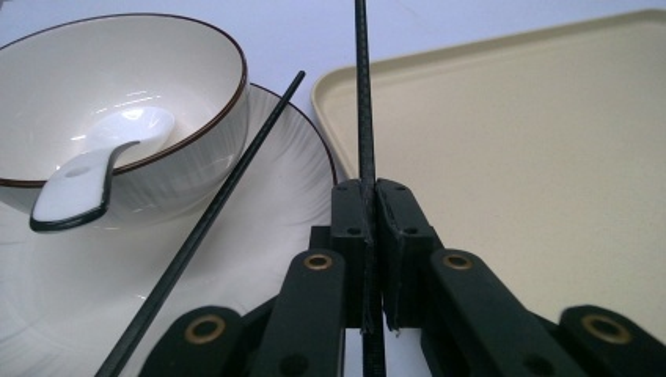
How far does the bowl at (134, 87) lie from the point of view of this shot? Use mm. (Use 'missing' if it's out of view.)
185
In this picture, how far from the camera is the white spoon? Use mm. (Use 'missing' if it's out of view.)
98
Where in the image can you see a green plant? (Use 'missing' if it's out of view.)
missing
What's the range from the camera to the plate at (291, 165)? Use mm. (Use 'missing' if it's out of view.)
195
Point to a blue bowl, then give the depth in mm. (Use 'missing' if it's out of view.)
missing
